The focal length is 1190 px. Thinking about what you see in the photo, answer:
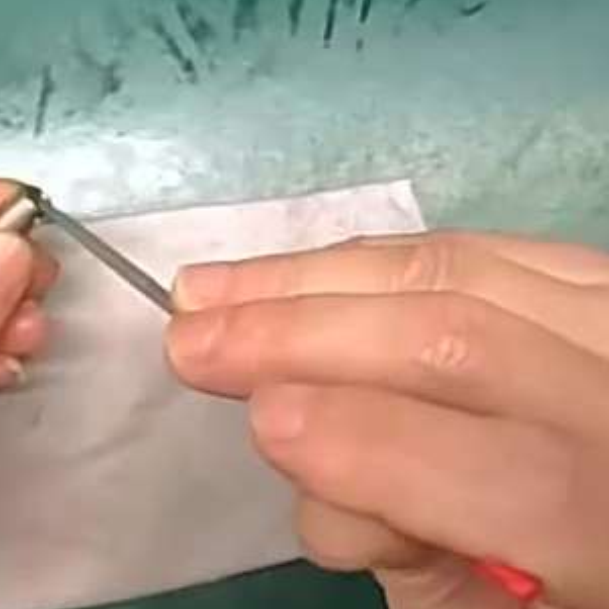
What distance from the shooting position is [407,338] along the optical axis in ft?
0.552

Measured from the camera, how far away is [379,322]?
6.72 inches

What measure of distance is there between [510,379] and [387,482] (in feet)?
0.082

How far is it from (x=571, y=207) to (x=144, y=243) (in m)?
0.104

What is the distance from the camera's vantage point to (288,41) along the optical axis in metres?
0.286

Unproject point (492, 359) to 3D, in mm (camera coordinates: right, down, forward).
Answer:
(26, 7, 169)

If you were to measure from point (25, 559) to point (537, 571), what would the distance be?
156mm

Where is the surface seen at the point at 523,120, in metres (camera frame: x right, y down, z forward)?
(0.054, -0.045, 0.292)

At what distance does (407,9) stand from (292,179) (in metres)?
0.051

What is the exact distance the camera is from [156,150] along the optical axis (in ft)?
0.933

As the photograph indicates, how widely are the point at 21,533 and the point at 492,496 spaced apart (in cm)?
15.4

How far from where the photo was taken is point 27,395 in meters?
0.276

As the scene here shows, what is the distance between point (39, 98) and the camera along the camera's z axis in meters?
0.282

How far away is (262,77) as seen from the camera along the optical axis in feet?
0.939

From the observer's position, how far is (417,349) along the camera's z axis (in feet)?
0.550

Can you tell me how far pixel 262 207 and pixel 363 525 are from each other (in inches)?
5.20

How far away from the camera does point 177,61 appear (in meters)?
0.284

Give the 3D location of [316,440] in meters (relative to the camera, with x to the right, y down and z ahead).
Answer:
(0.001, 0.017, 0.162)
